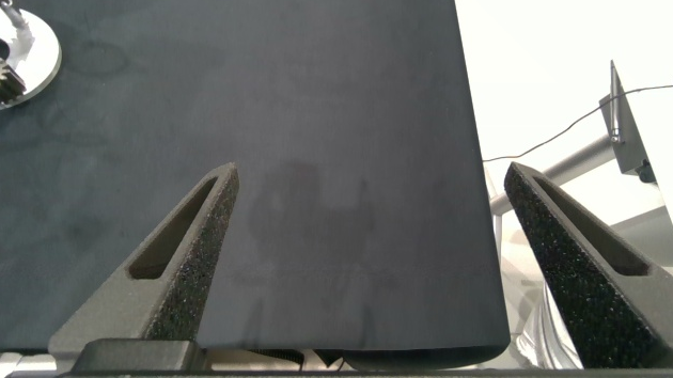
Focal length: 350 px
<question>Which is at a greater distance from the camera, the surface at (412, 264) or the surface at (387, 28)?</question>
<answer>surface at (387, 28)</answer>
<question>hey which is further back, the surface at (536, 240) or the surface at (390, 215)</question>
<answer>surface at (390, 215)</answer>
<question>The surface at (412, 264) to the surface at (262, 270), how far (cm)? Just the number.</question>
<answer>16.0</answer>
